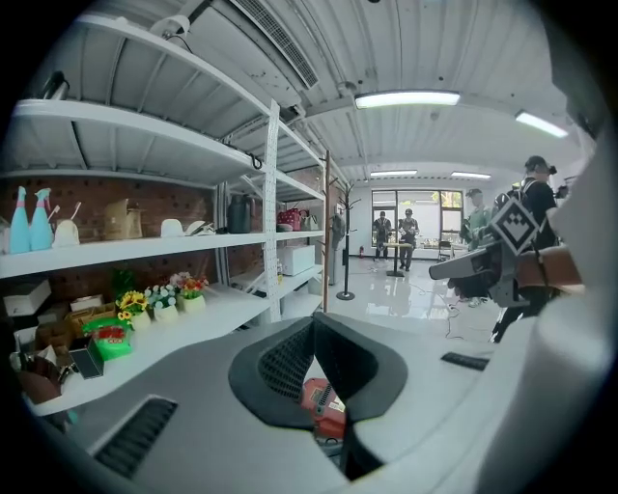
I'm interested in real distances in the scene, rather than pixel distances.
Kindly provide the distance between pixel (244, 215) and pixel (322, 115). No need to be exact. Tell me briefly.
Roughly 1.9 m.
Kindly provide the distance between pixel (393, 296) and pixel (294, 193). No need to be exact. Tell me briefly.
Roughly 2.1 m.
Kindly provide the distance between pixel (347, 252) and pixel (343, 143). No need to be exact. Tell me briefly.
Roughly 2.3 m.
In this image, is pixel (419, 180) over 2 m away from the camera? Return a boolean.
True
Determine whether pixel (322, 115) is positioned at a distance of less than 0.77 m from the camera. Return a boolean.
False
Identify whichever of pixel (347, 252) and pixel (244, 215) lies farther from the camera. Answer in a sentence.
Pixel (347, 252) lies farther out.
